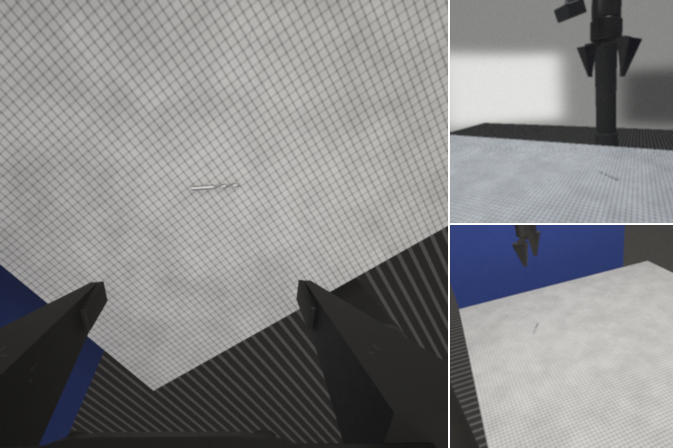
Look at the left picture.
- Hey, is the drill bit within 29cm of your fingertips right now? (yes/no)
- Yes.
